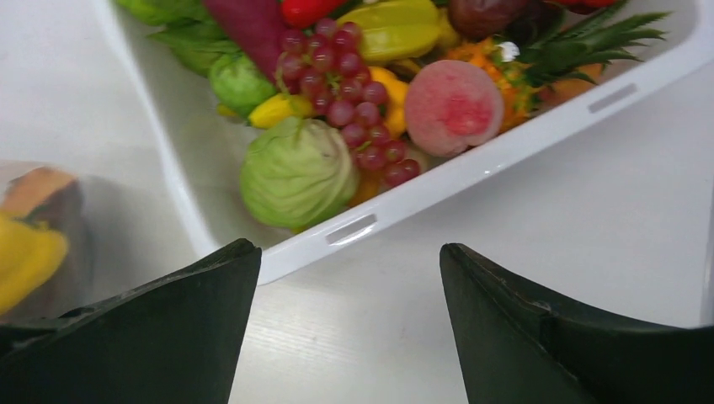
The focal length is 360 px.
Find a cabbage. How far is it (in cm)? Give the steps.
Pixel: (295, 172)
Edge pixels: (243, 200), (348, 148)
Span in the image = √((348 − 243)² + (200 − 148)²) = 117 px
Physical span ≈ 9.1 cm
Depth = focal length × physical span / span in the image = 360 × 9.1 / 117 = 28.0 cm
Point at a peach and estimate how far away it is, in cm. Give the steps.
Pixel: (453, 108)
Edge pixels: (407, 126), (496, 86)
Span in the image = √((496 − 407)² + (126 − 86)²) = 98 px
Physical span ≈ 6.6 cm
Depth = focal length × physical span / span in the image = 360 × 6.6 / 98 = 24.2 cm
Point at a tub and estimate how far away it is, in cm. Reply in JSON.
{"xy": [505, 147], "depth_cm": 25.5}
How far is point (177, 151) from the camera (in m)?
0.27
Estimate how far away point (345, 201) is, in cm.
29.7
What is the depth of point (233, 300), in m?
0.12
